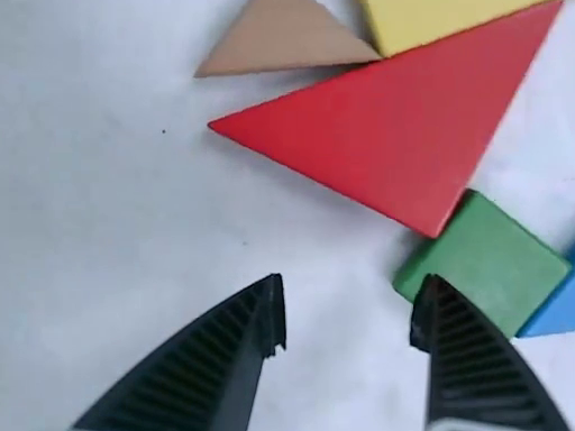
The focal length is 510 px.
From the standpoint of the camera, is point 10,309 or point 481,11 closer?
point 481,11

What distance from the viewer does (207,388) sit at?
0.09 m

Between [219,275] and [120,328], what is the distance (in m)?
0.03

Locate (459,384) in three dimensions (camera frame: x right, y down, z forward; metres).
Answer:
(0.030, 0.029, 0.088)

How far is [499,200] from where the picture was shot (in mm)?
140

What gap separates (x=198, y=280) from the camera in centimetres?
14.4

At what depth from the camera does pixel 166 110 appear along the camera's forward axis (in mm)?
133

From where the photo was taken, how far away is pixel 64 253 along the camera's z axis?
0.14 meters

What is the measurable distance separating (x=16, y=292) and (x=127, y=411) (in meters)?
0.08

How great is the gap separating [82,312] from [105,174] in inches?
1.60

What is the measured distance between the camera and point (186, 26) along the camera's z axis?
5.07 inches

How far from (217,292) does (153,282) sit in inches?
0.72

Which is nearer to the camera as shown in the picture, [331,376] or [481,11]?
[481,11]

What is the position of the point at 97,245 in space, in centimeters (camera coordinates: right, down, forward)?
(-5.3, 0.8, 14.2)

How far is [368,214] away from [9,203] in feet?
0.32

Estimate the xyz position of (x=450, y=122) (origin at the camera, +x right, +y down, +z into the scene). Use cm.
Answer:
(4.1, -2.3, 12.6)

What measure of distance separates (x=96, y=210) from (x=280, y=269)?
5.3cm

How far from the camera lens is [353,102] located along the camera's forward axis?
12.5 cm

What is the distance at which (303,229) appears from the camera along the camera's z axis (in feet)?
0.46

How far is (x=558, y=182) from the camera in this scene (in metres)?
0.14
